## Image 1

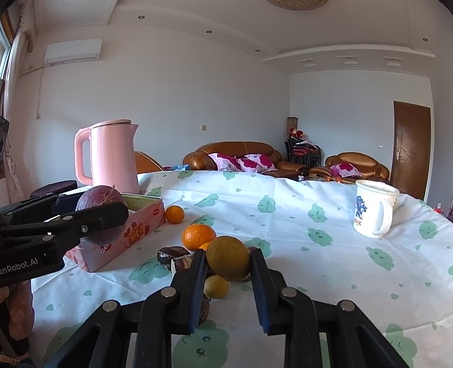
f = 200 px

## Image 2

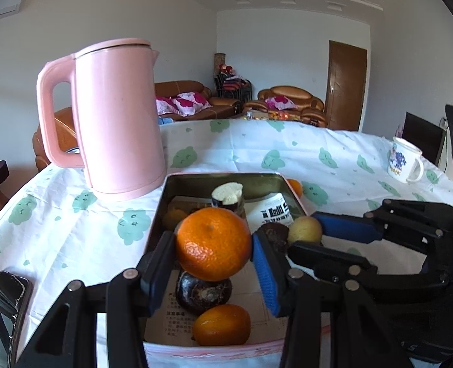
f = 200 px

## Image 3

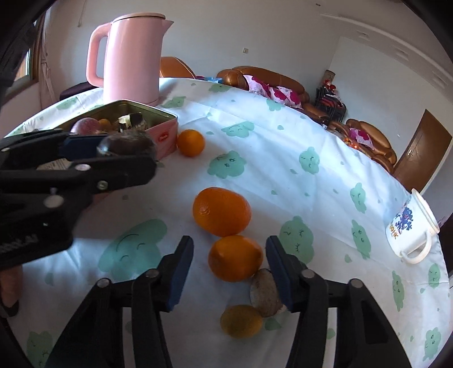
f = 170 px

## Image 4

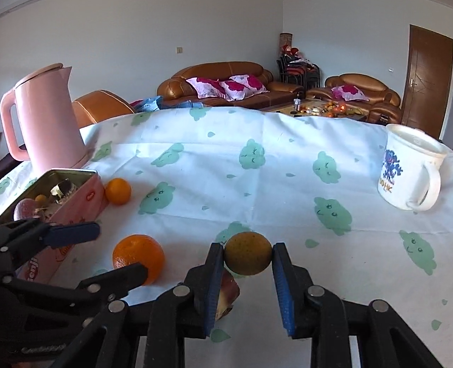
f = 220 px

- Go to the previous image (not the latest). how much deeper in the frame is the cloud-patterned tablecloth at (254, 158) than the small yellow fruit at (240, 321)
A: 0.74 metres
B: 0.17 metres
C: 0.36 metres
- B
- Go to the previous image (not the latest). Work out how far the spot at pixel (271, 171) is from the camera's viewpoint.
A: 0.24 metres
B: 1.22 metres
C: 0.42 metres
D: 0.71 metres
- A
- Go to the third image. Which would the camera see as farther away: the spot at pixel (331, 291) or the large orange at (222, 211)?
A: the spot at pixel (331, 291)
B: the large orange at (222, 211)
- B
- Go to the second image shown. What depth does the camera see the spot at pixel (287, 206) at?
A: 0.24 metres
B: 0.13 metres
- A
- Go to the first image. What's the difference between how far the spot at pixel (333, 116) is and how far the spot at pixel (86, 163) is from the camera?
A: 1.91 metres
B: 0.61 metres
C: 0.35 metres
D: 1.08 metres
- A
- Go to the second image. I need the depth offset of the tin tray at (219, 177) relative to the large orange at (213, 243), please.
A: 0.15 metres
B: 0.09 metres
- A
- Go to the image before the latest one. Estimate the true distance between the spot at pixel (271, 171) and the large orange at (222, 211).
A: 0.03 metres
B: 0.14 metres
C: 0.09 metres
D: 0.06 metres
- B
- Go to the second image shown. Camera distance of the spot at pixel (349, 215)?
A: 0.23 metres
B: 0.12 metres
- B
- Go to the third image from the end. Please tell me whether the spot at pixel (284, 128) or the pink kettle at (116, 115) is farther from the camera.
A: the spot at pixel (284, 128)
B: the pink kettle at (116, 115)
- A
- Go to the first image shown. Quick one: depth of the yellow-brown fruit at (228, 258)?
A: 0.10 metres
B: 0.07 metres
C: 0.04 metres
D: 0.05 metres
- A
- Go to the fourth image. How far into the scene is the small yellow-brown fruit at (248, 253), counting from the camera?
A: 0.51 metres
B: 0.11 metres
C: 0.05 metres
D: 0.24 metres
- B
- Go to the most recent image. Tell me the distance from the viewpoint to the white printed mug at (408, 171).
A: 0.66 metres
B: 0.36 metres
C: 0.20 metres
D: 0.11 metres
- C
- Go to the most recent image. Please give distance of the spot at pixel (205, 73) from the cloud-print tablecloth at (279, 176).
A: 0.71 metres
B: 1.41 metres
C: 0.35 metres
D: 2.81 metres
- D
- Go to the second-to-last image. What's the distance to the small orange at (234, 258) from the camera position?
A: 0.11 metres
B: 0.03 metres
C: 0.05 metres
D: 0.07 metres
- A
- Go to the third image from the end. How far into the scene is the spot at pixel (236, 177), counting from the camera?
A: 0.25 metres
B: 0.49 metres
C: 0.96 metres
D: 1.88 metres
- A
